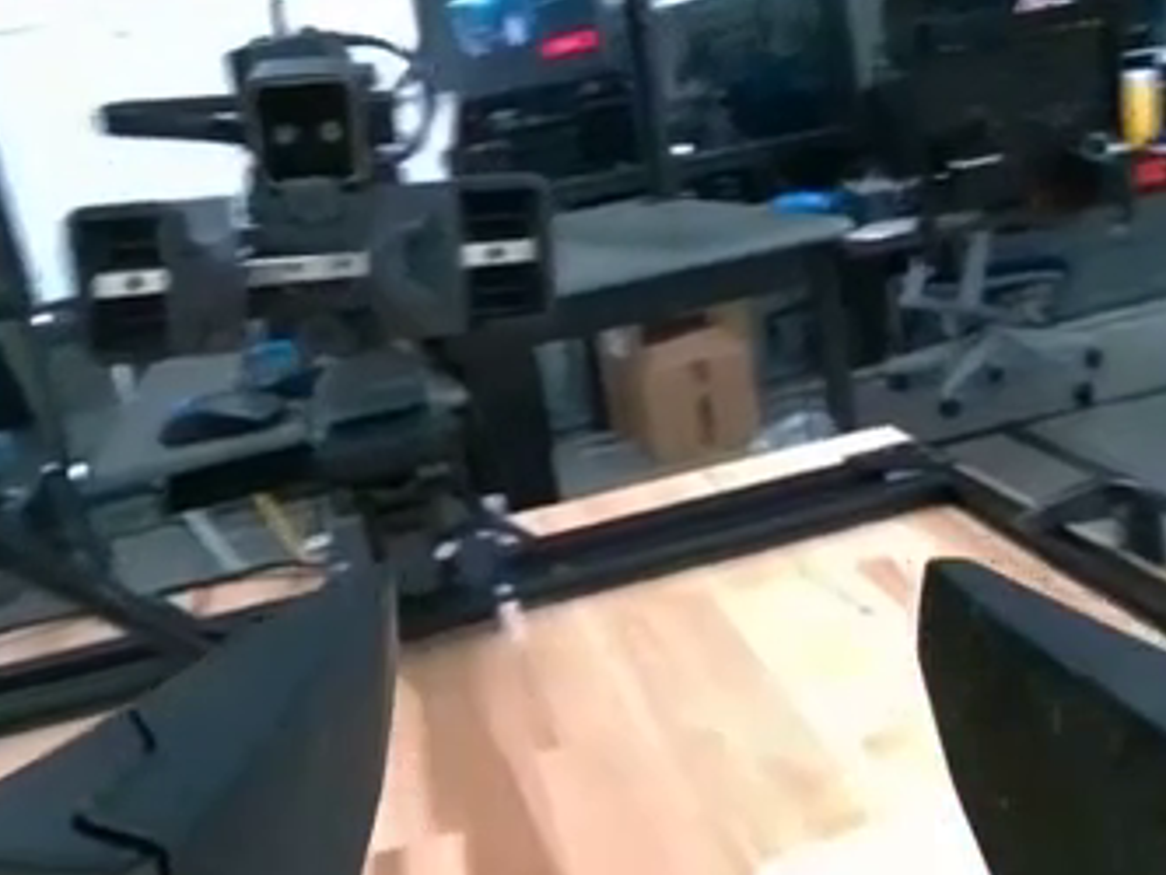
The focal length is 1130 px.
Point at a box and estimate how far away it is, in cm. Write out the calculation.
Pixel: (677, 369)
Endpoints: (608, 401), (754, 386)
Apparent size = √((754 − 608)² + (401 − 386)²) = 147 px
True size ≈ 45.0 cm
Depth = focal length × true size / apparent size = 1130 × 45.0 / 147 = 345.9 cm
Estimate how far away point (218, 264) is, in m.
0.448
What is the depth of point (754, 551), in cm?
75.2
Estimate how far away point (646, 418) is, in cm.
340.9
